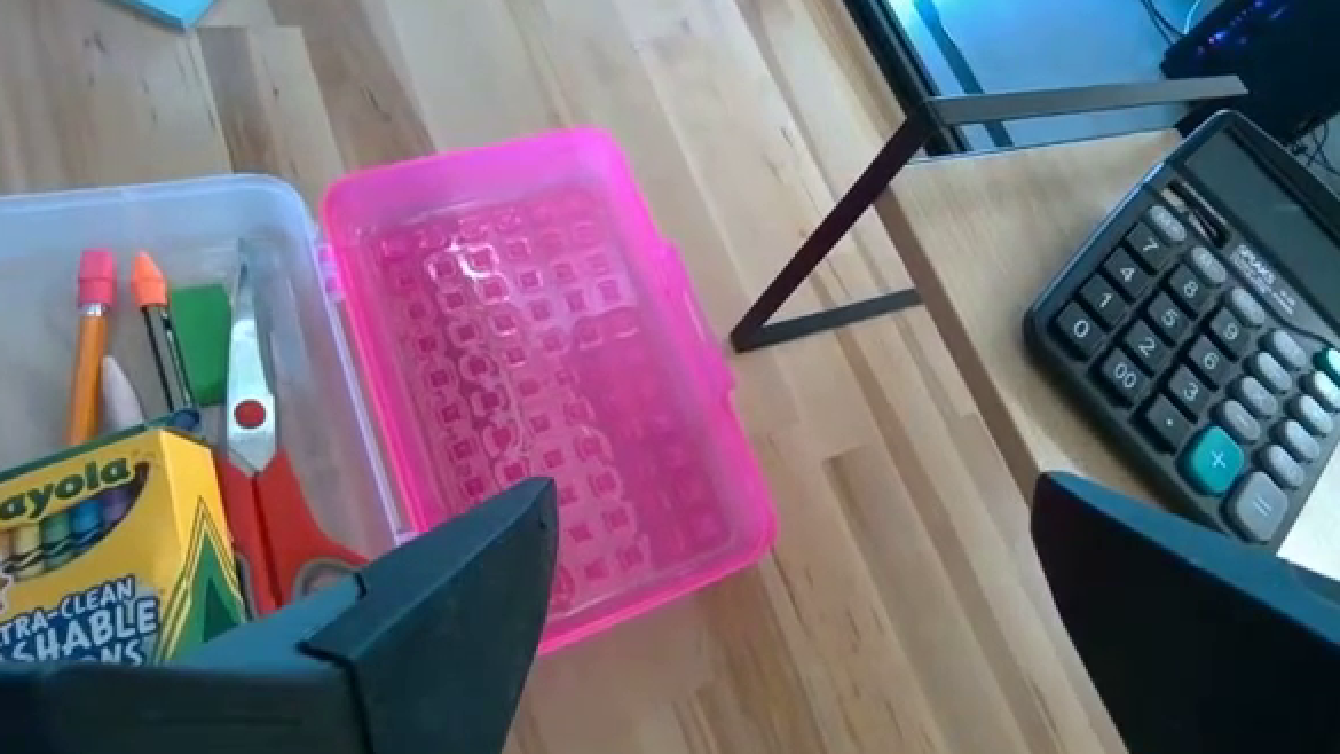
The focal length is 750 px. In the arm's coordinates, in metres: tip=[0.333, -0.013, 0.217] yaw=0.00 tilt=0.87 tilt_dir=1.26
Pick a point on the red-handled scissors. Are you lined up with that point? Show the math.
Red-handled scissors: pixel (292, 558)
Spot straight below the gripper: (566, 657)
Offset right in the picture ≈ -0.106 m
Offset up in the picture ≈ 0.029 m
Picture right, in the arm's axes = (cos(yaw), sin(yaw)) = (cos(0.00), sin(0.00)) = (1.000, 0.000)
Picture up, in the arm's axes = (-sin(yaw), cos(yaw)) = (0.000, 1.000)
Move = offset right * picture right + offset up * picture up = -0.106 * (1.000, 0.000) + 0.029 * (0.000, 1.000) = (-0.106, 0.029) m
New position = tip + move = (0.333, -0.013) + (-0.106, 0.029) = (0.227, 0.016) m
Length of the move = sqrt((-0.106)^2 + 0.029^2) = 0.110 m
Lined up (within 0.02 m)? 0.110 >= 0.02, so no
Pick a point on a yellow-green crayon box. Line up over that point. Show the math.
Yellow-green crayon box: pixel (113, 574)
Spot straight below the gripper: (566, 657)
Offset right in the picture ≈ -0.142 m
Offset up in the picture ≈ 0.012 m
Picture right, in the arm's axes = (cos(yaw), sin(yaw)) = (cos(0.00), sin(0.00)) = (1.000, 0.000)
Picture up, in the arm's axes = (-sin(yaw), cos(yaw)) = (0.000, 1.000)
Move = offset right * picture right + offset up * picture up = -0.142 * (1.000, 0.000) + 0.012 * (0.000, 1.000) = (-0.142, 0.012) m
New position = tip + move = (0.333, -0.013) + (-0.142, 0.012) = (0.191, -0.001) m
Length of the move = sqrt((-0.142)^2 + 0.012^2) = 0.143 m
Lined up to begin with (within 0.02 m)? 0.143 >= 0.02, so no
